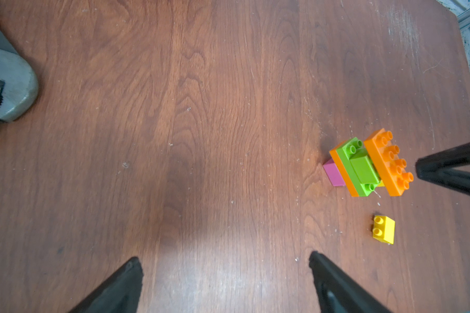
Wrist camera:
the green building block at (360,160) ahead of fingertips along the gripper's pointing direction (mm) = 121
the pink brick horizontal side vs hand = right
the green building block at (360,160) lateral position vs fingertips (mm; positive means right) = 154
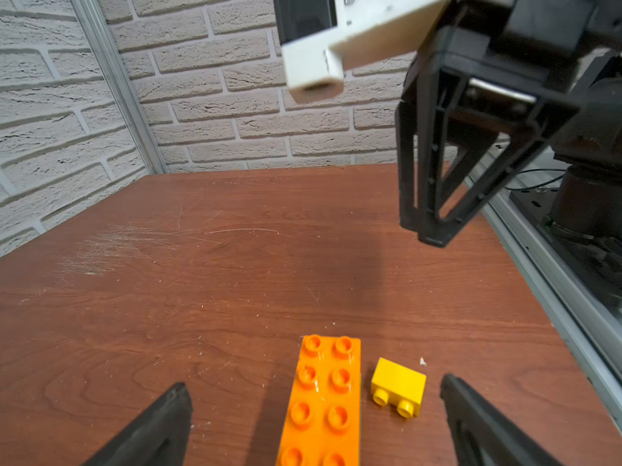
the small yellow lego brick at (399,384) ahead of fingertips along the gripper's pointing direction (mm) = 49
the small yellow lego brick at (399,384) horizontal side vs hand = right
